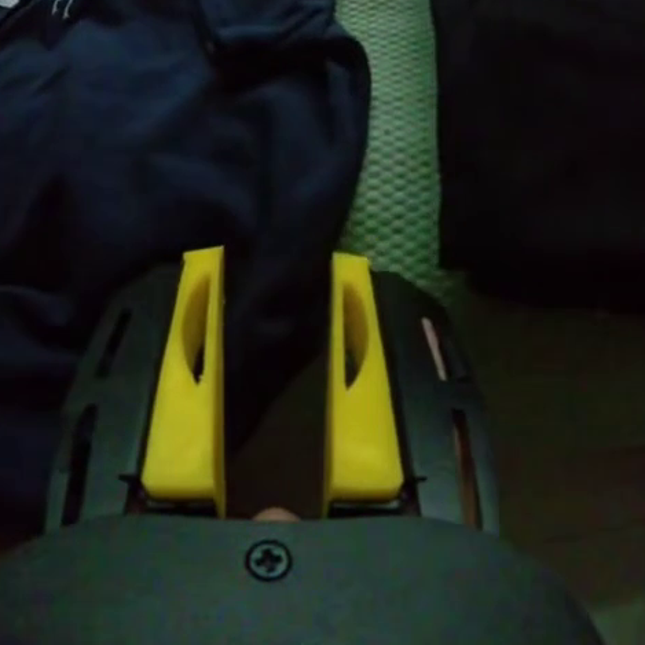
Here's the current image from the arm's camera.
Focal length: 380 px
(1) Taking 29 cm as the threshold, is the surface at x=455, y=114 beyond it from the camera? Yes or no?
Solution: No.
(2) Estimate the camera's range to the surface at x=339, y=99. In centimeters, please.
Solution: Approx. 18.1 cm.
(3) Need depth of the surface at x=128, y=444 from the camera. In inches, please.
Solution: Approx. 2.5 in.
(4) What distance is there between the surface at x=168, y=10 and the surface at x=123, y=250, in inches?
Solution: Approx. 7.3 in.
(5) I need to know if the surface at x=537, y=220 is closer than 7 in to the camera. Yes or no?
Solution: Yes.
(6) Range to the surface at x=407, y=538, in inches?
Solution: Approx. 2.1 in.
